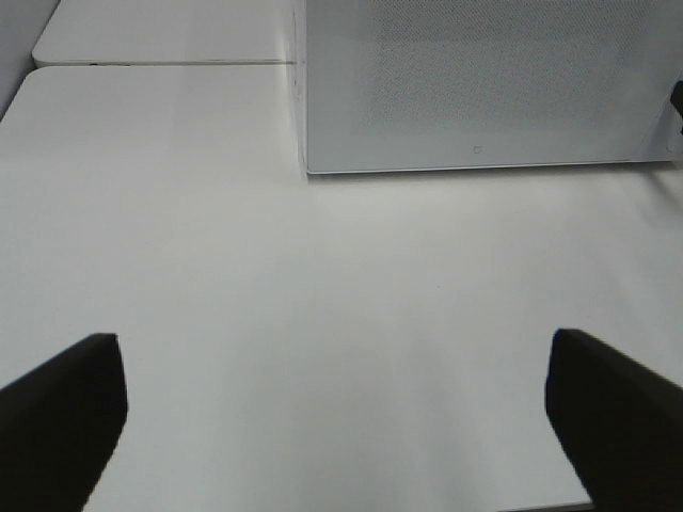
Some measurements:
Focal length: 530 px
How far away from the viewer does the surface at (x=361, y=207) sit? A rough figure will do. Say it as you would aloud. Five hundred twelve millimetres.
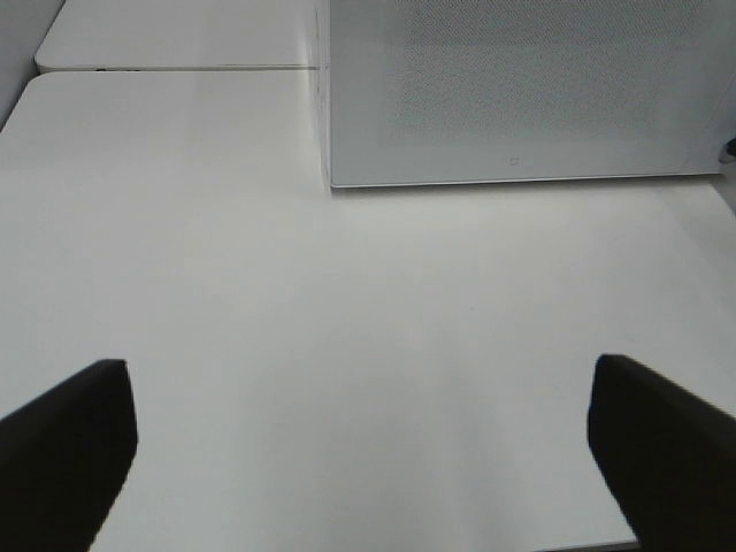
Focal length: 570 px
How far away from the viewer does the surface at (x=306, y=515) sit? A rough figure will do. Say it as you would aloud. Three hundred forty-three millimetres.
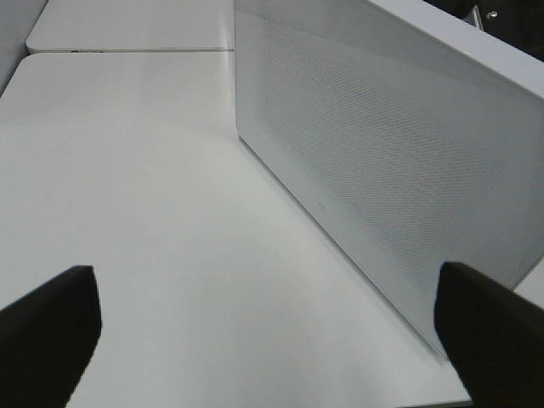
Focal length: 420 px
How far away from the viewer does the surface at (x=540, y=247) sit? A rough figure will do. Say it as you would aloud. Two hundred thirty-six millimetres.
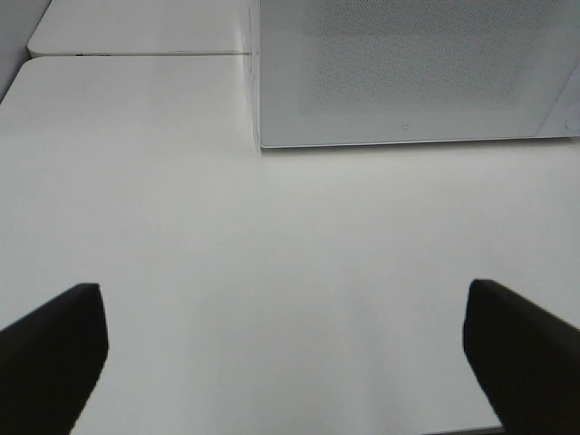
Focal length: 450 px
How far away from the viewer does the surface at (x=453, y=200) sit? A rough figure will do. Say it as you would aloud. Four hundred ninety-three millimetres.
